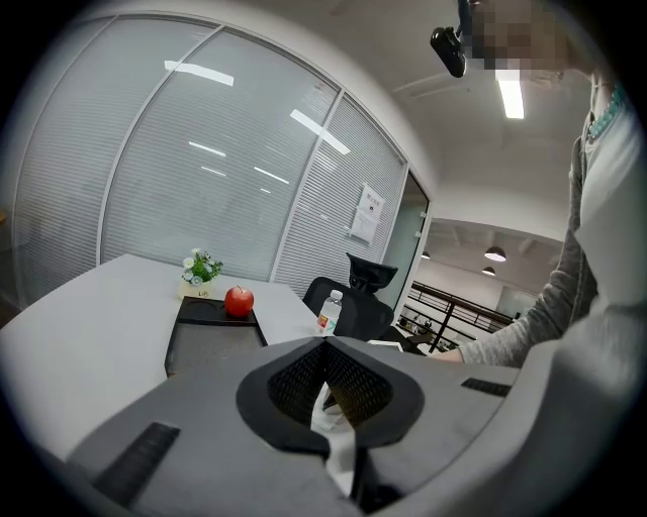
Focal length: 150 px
1. If you stretched a string from the surface at (375,129) straight to the surface at (219,190), how long would it be? Use m. Just the number.
1.52
2. Give me the range from the camera to the surface at (410,273). Use m. Just the number.
2.20
3. How far is the surface at (422,245) located from the surface at (456,198)? Use m. Just the number.
1.05
4. Please report the distance between the lens and the surface at (375,129). Use m. Just the number.
1.22
5. Looking at this photo, what's the depth of the surface at (406,289)? Use m. Just the number.
2.21
6. What's the camera's distance to the surface at (219,190)? Use m. Just the number.
0.72
7. Is the surface at (422,245) more remote from the camera than the surface at (416,176)?
yes
8. what depth is the surface at (456,198) at
Use m. Just the number.
1.98
